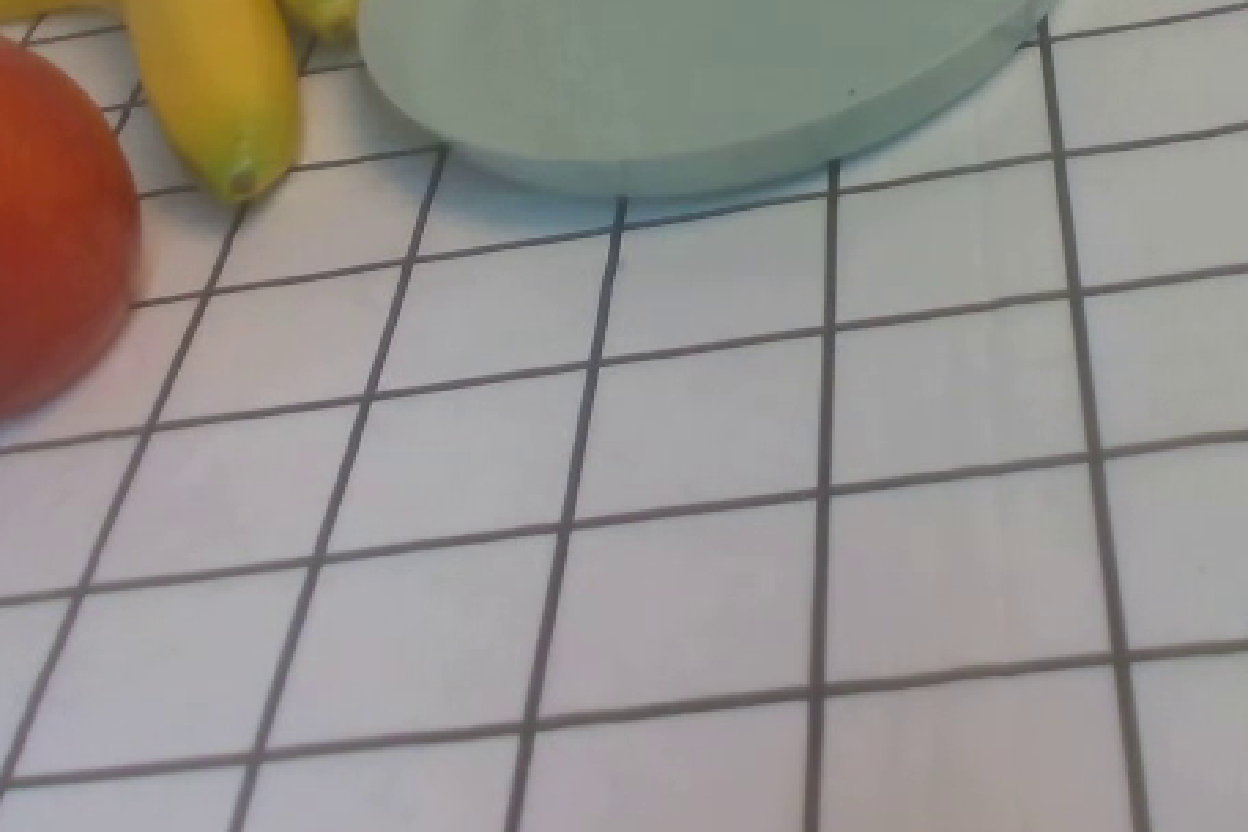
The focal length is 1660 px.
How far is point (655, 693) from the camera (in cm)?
27.9
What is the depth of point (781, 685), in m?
0.274
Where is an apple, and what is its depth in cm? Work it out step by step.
Pixel: (64, 214)
Opposite edges: (64, 75), (64, 387)
Span in the image = 387 - 75 = 312 px
True span ≈ 7.1 cm
Depth = focal length * true span / span in the image = 1660 * 7.1 / 312 = 37.8 cm
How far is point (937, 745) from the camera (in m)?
0.259
